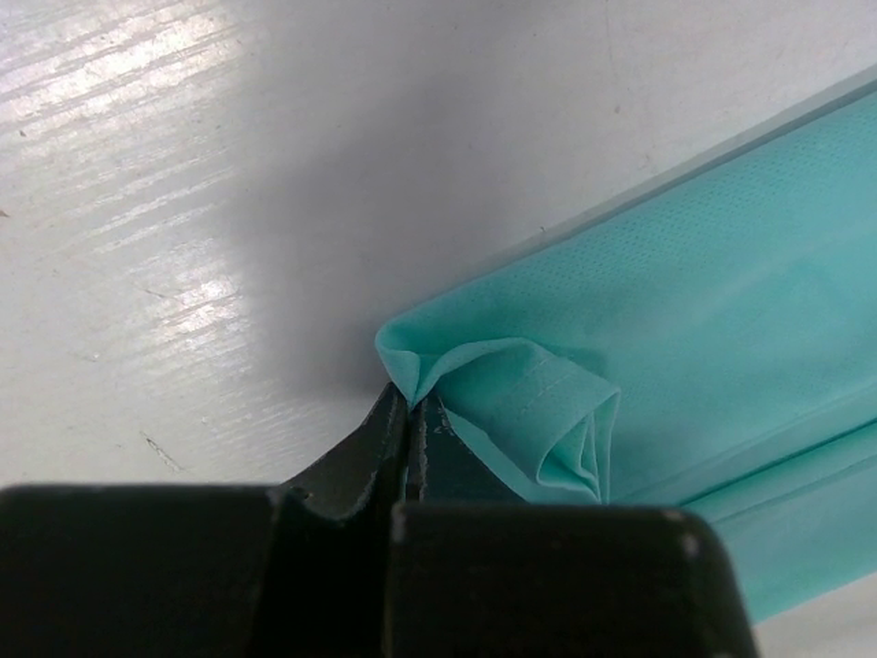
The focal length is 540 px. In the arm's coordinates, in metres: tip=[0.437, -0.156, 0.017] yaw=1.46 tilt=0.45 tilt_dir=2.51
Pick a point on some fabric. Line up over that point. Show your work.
Fabric: at (411, 370)
Going straight down, the gripper lands at: (414, 394)
Error right in the image ≈ -0.001 m
Error up in the image ≈ 0.012 m
Image right, in the arm's axes = (cos(yaw), sin(yaw)) = (cos(1.46), sin(1.46)) = (0.111, 0.994)
Image up, in the arm's axes = (-sin(yaw), cos(yaw)) = (-0.994, 0.111)
Move = error right * image right + error up * image up = -0.001 * (0.111, 0.994) + 0.012 * (-0.994, 0.111) = (-0.012, 0.000) m
Goal = tip + move = (0.437, -0.156) + (-0.012, 0.000) = (0.425, -0.156) m
Length of the move = sqrt((-0.012)^2 + 0.000^2) = 0.012 m
Already lined up (within 0.02 m)? 0.012 < 0.02, so yes
